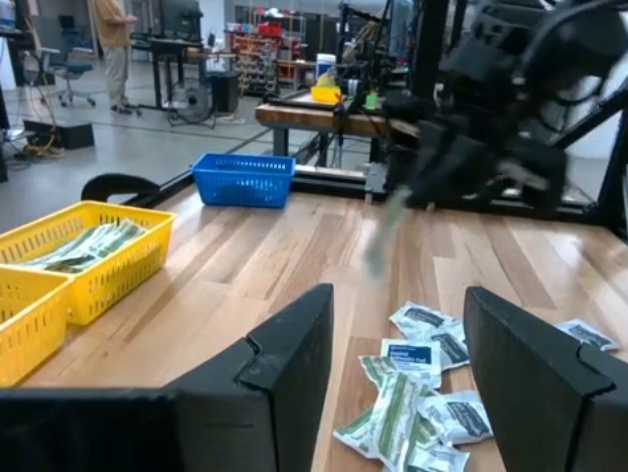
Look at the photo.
Am I, at my fingertips, closer than 30 centimeters to the green-white strip packet located at (x=395, y=407)?
[a] No [b] Yes
b
